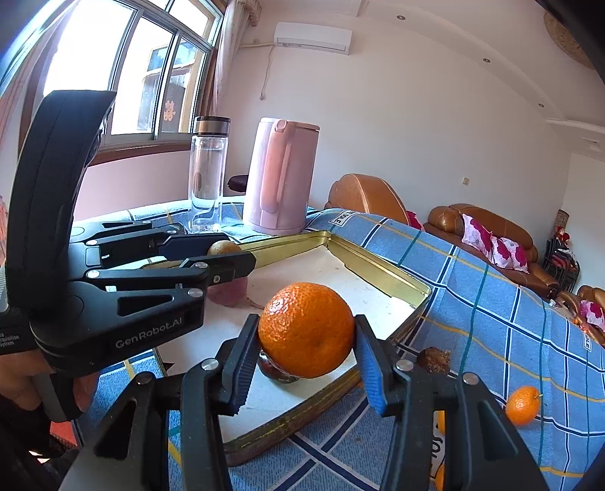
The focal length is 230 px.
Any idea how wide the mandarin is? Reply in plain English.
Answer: That'd be about 0.044 m.
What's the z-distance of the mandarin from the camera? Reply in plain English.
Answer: Looks like 0.095 m.
